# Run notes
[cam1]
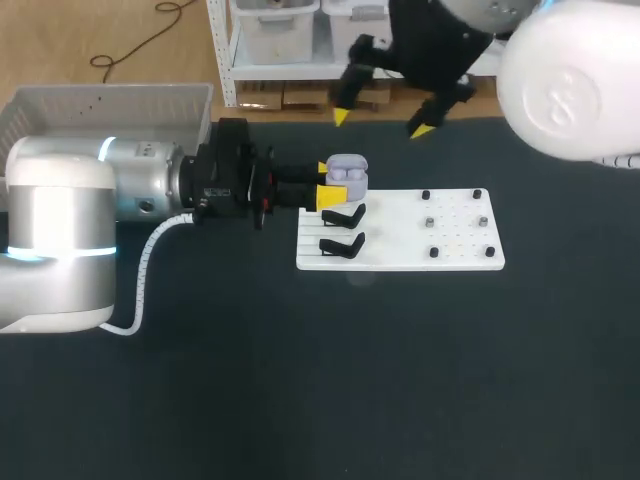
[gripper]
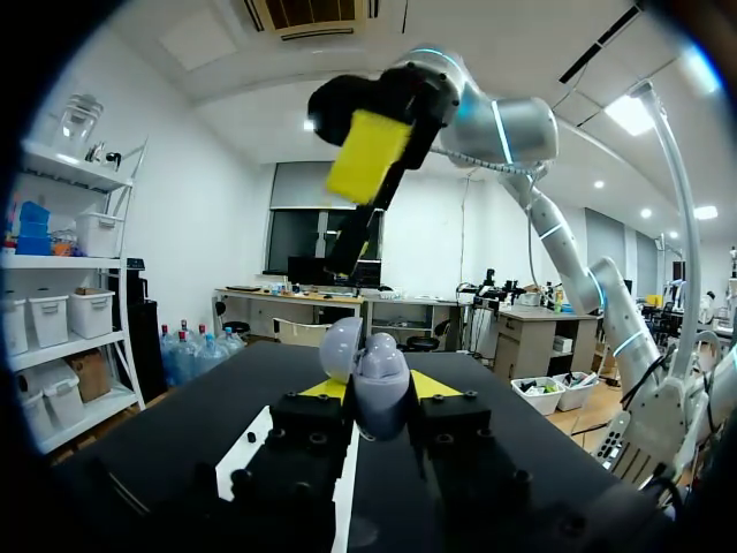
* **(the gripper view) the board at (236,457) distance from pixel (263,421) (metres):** 0.10
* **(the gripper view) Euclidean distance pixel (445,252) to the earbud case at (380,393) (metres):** 3.06
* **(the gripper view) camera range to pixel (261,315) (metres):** 2.87
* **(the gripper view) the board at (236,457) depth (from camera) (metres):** 0.20
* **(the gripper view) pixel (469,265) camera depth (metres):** 3.00
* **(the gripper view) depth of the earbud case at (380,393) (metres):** 0.09
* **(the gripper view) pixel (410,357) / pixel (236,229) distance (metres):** 2.86
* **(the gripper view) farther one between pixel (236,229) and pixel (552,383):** pixel (236,229)
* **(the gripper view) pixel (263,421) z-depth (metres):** 0.29
